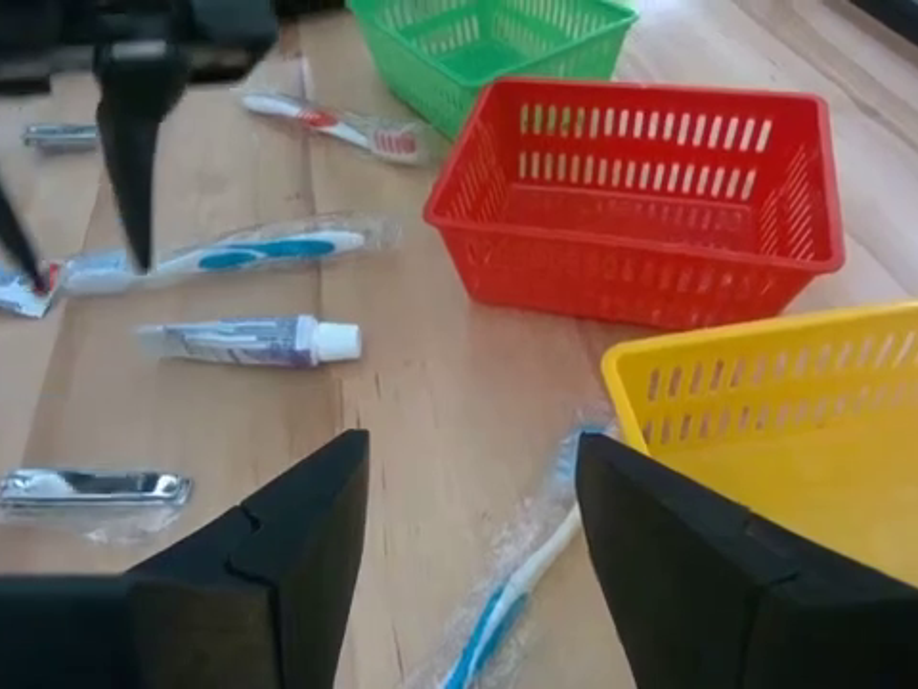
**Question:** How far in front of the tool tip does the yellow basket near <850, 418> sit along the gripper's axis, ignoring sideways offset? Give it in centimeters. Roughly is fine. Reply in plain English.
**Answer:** About 11 cm along the axis.

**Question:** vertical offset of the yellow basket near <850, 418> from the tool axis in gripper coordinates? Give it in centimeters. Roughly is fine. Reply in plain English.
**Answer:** The gripper should go 5 cm down.

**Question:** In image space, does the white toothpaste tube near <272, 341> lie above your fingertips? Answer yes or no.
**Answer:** Yes.

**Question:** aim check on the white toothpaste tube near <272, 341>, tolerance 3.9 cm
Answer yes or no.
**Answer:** No

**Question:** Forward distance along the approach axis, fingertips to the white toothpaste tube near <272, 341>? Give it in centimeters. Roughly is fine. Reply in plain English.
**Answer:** It's 15 cm.

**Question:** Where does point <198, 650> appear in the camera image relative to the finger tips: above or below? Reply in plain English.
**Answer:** In the camera image, point <198, 650> is below the finger tips.

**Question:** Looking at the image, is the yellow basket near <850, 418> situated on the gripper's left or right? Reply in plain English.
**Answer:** Right for the yellow basket near <850, 418>.

